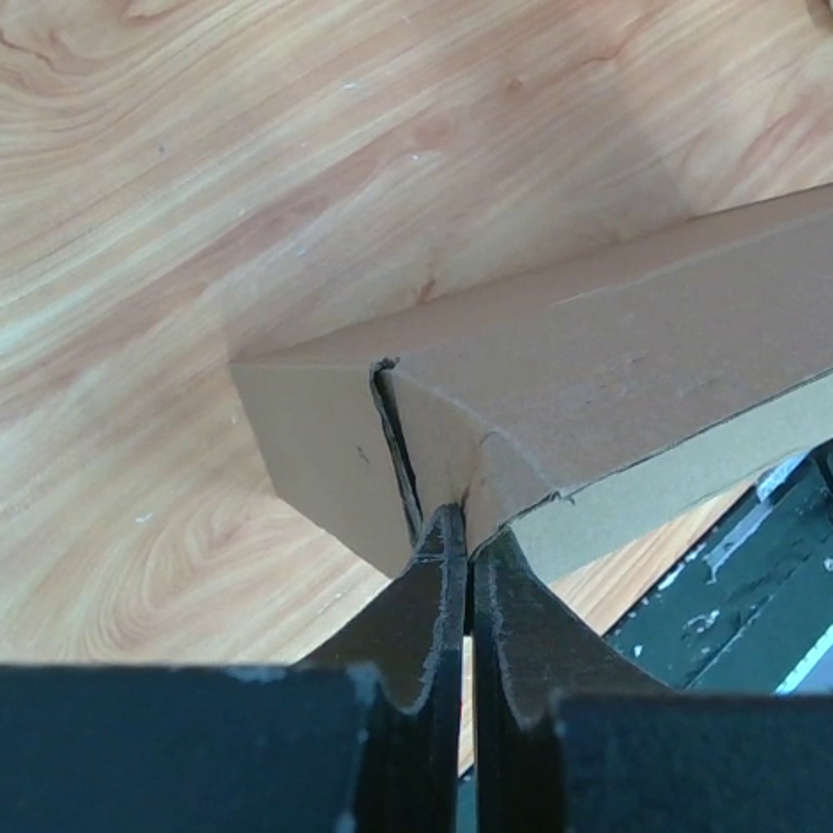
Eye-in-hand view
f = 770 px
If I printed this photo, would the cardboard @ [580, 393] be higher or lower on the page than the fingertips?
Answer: The cardboard @ [580, 393] is higher in the photo.
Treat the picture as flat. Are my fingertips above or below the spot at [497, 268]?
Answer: The fingertips appear below the spot at [497, 268] in the picture.
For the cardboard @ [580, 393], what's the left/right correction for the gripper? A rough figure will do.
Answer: The left/right displacement of the cardboard @ [580, 393] relative to the tool tip is 2 cm to the right.
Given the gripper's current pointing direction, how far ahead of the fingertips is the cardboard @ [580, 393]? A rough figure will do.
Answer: In the gripper's forward direction, the gap from the tips to the cardboard @ [580, 393] measures 2 cm.
